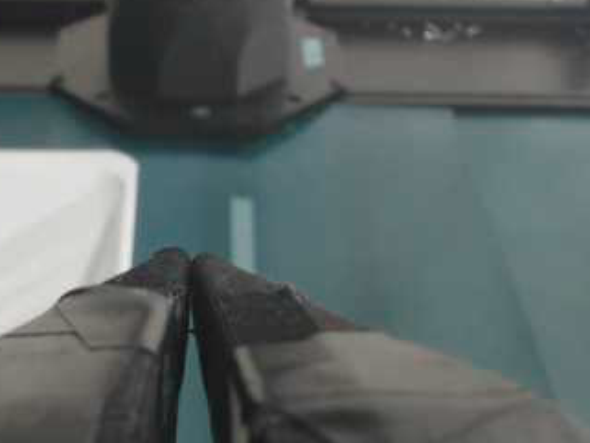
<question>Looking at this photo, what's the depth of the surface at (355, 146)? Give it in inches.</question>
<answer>I'd estimate 32.0 inches.</answer>
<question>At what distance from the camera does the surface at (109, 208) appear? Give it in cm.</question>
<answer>Its depth is about 52.3 centimetres.</answer>
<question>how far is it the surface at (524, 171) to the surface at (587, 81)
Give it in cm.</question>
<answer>Approximately 14.0 centimetres.</answer>
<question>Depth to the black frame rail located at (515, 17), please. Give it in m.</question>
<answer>Depth: 0.969 metres.</answer>
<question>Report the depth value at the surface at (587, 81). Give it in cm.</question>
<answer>90.0 centimetres from the camera.</answer>
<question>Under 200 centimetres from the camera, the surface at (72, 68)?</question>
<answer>Yes.</answer>
